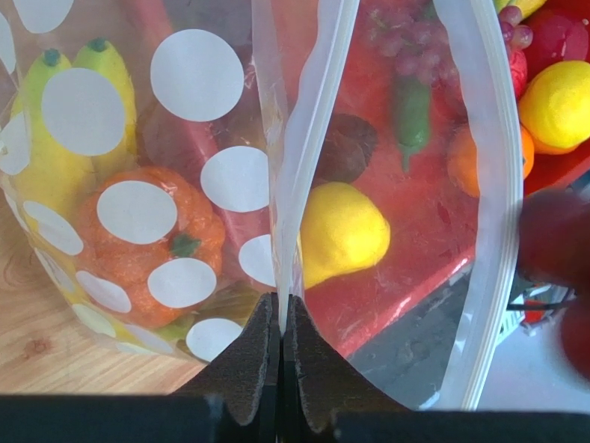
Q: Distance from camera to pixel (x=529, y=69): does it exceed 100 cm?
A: no
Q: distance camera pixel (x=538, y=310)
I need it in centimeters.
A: 62.3 cm, roughly.
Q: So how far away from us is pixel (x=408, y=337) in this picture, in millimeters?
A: I'd estimate 493 mm.
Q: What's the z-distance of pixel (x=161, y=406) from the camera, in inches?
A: Close to 1.3 in.
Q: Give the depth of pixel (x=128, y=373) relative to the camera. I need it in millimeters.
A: 335 mm.
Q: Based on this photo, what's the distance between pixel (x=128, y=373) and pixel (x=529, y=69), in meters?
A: Approximately 0.425 m.
